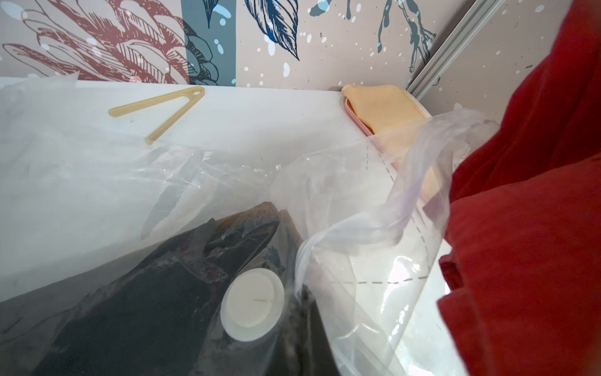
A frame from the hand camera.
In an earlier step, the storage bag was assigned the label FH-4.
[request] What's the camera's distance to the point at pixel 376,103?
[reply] 55.2 centimeters.
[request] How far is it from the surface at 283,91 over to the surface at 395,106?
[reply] 32.0 centimeters.
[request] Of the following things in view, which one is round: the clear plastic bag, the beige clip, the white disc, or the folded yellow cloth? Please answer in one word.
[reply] Disc
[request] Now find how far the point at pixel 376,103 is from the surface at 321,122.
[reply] 20.3 centimeters.
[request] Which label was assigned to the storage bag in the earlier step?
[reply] Label FH-4
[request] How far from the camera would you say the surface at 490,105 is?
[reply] 54.6 centimeters.
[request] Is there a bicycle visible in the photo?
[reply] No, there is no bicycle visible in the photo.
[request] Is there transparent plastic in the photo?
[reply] Yes, transparent plastic is visible in the photo.
